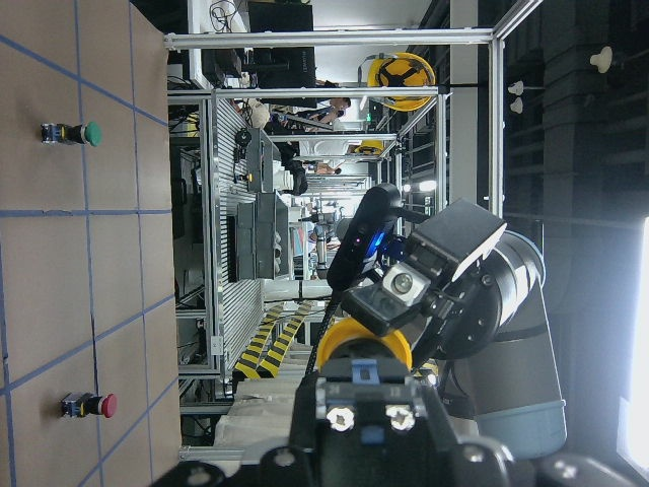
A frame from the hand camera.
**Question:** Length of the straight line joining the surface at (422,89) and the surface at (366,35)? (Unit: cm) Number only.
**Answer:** 68.2

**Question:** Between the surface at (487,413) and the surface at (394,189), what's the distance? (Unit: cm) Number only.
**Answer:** 21.1

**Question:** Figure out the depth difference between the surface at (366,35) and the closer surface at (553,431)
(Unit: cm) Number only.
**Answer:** 92.8

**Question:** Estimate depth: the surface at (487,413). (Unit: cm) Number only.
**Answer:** 40.2

